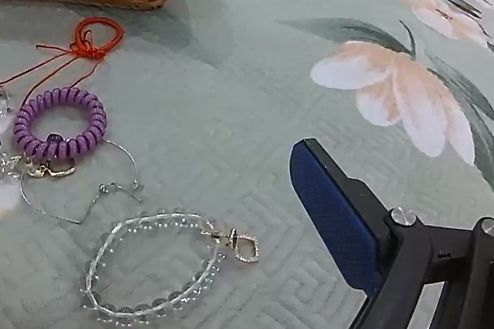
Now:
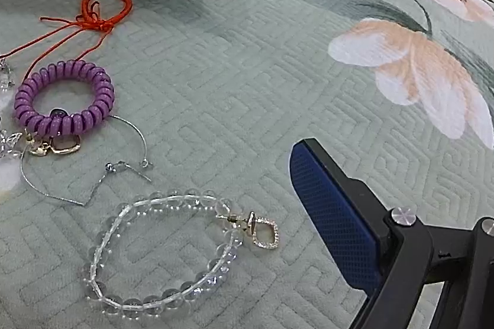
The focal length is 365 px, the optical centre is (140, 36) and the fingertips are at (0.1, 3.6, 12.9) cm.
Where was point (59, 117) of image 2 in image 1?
[55, 141]
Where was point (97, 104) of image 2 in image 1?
[91, 130]
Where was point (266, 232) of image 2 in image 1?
[248, 247]
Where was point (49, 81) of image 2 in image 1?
[45, 107]
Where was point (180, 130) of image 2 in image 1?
[168, 154]
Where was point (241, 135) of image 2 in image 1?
[225, 158]
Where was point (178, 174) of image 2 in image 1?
[166, 194]
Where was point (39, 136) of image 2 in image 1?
[37, 159]
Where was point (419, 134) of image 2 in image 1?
[398, 153]
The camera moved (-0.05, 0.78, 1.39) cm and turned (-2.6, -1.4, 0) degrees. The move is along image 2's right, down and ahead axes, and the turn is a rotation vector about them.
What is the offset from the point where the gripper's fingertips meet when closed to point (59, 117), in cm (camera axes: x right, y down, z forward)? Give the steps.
In image 1: (55, 141)
Lens distortion: small
Without the rotation = (55, 141) rotated by (2.6, 1.4, 0) degrees = (65, 123)
Disparity in x = 65 - 59 = 6 px, too small to triangulate
Depth ≈ 17.3 cm
Right of the camera ≈ -4.0 cm
Down from the camera ≈ 4.0 cm
From the fingertips = (right, down, depth) - fingertips = (-4.0, 4.0, 17.3) - (0.1, 3.6, 12.9) = (-4.1, 0.4, 4.4) cm
Between the fingers? no
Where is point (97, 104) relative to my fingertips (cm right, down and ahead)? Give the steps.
In image 1: (91, 130)
Lens distortion: small
Without the rotation = (91, 130) rotated by (2.6, 1.4, 0) degrees = (101, 112)
Disparity in y = 112 - 104 = 8 px, too small to triangulate
Depth ≈ 18.1 cm
Right of the camera = (x - centre x) * depth / focal length = (97 - 140) * 18.1 / 365 = -2.1 cm
Down from the camera = (y - centre y) * depth / focal length = (104 - 36) * 18.1 / 365 = 3.4 cm
From the fingertips = (right, down, depth) - fingertips = (-2.1, 3.4, 18.1) - (0.1, 3.6, 12.9) = (-2.2, -0.2, 5.2) cm
Between the fingers? no
